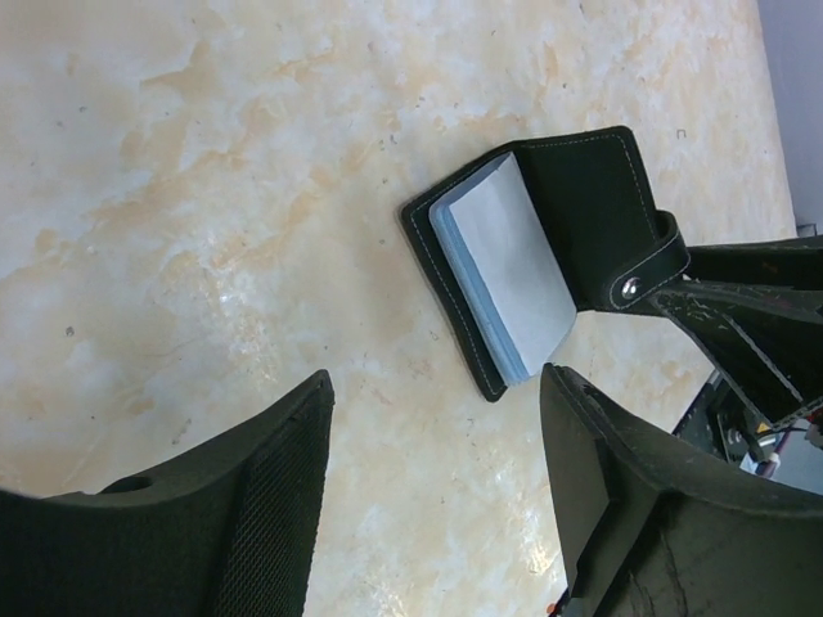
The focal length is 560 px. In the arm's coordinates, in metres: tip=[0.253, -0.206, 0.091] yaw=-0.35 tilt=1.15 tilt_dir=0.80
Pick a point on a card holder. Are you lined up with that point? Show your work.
Card holder: at (592, 207)
Spot straight below the gripper: (302, 378)
Error right in the image ~ 0.118 m
Error up in the image ~ 0.079 m
Image right, in the arm's axes = (cos(yaw), sin(yaw)) = (cos(-0.35), sin(-0.35)) = (0.939, -0.343)
Image up, in the arm's axes = (-sin(yaw), cos(yaw)) = (0.343, 0.939)
Move = error right * image right + error up * image up = 0.118 * (0.939, -0.343) + 0.079 * (0.343, 0.939) = (0.138, 0.034) m
New position = tip + move = (0.253, -0.206) + (0.138, 0.034) = (0.391, -0.172) m
Distance to move = sqrt(0.138**2 + 0.034**2) = 0.142 m
Lined up (within 0.02 m)? 0.142 >= 0.02, so no
